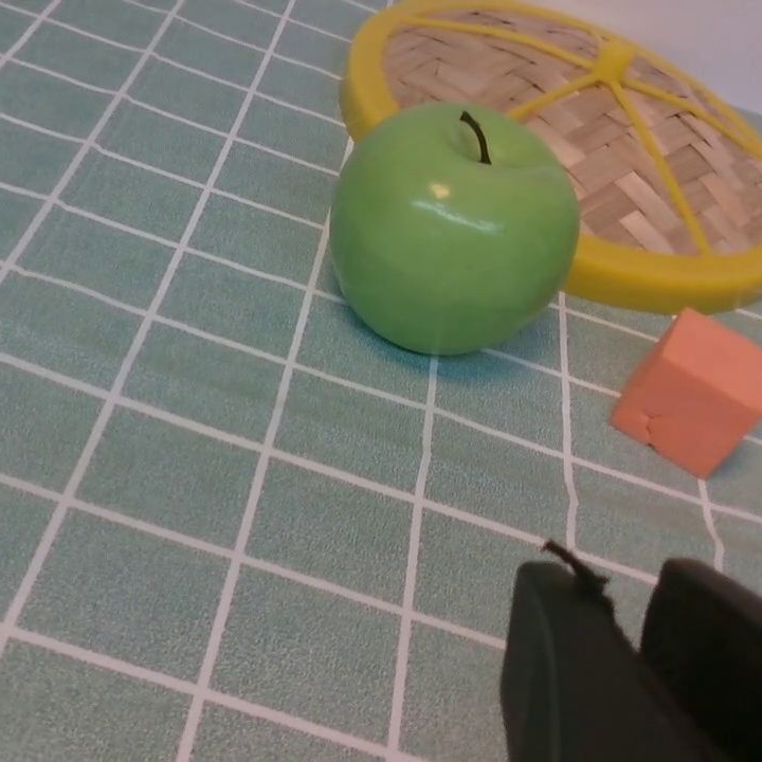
<question>To pick up the green apple, how wide is it across, in centimeters? Tell me briefly.</question>
<answer>That'd be about 7.7 cm.</answer>
<question>What distance is the green apple from the camera at, in centimeters? Tell me briefly.</question>
<answer>I'd say 28.4 cm.</answer>
